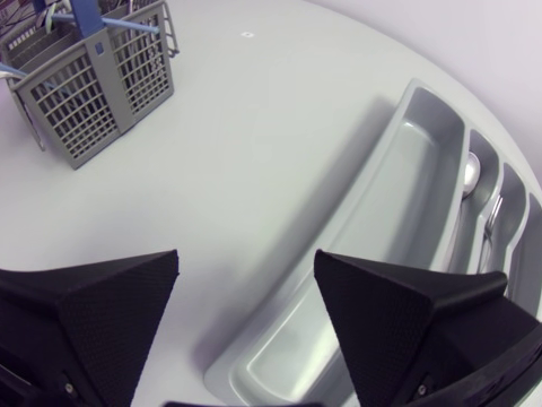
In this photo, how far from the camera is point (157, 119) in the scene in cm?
24.1

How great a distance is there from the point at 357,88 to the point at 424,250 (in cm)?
22.9

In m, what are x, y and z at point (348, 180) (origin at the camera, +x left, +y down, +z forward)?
(-0.074, -0.021, 0.236)

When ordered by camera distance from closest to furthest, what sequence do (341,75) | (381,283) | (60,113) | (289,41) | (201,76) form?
1. (381,283)
2. (60,113)
3. (201,76)
4. (341,75)
5. (289,41)

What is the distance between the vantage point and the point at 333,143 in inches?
10.03

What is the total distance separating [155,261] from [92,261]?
0.141m

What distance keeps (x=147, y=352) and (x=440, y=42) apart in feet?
2.112

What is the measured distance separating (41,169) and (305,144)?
29.0 centimetres

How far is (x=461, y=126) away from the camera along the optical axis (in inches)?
9.07

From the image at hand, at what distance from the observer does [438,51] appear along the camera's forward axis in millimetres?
397

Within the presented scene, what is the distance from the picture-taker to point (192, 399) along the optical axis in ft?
0.453

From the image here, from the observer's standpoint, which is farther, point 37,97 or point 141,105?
point 141,105

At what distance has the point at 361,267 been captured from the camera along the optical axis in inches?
2.95

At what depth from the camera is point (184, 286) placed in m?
0.175

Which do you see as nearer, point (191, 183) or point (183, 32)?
point (191, 183)

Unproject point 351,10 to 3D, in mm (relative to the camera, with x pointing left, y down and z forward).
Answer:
(-195, -430, 440)

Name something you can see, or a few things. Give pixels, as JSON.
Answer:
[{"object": "fork", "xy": [491, 215]}, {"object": "spoon", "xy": [469, 171]}]

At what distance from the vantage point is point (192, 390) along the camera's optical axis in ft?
0.463
